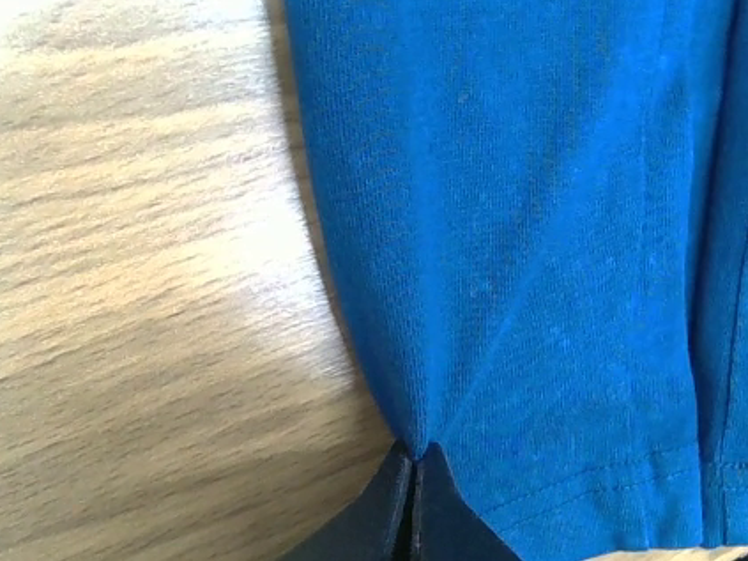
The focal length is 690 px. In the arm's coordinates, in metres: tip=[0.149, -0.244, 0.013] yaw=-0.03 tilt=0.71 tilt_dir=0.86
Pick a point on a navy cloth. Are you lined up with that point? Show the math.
Navy cloth: pixel (646, 190)
Going straight down, the gripper lands at: (409, 453)
Error right in the image ~ 0.058 m
Error up in the image ~ 0.054 m
Image right, in the arm's axes = (cos(yaw), sin(yaw)) = (cos(-0.03), sin(-0.03)) = (1.000, -0.030)
Image up, in the arm's axes = (-sin(yaw), cos(yaw)) = (0.030, 1.000)
Move = error right * image right + error up * image up = 0.058 * (1.000, -0.030) + 0.054 * (0.030, 1.000) = (0.060, 0.052) m
Target = tip + move = (0.149, -0.244) + (0.060, 0.052) = (0.209, -0.192) m
Distance to move = sqrt(0.060**2 + 0.052**2) = 0.079 m
Lined up (within 0.02 m)? 0.079 >= 0.02, so no
